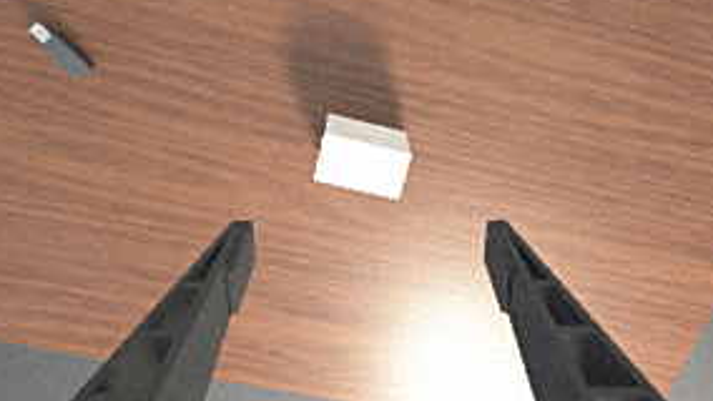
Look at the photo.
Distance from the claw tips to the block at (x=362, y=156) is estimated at 23 cm.
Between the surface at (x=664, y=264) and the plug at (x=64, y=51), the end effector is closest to the plug at (x=64, y=51).
